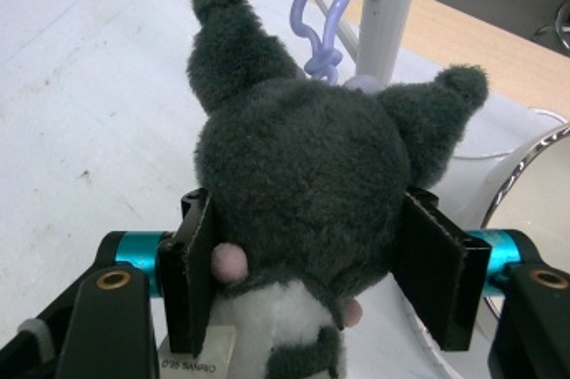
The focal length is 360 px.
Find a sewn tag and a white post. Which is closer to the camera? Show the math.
Sewn tag: at (193, 378), depth ≈ 7.4 cm
White post: at (383, 19), depth ≈ 14.8 cm
Comparison: 7.4 < 14.8
Closer: sewn tag
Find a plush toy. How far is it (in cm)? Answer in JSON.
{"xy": [314, 150], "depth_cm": 8.7}
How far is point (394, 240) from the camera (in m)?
0.094
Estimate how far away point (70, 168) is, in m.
0.291
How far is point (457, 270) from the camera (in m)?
0.072
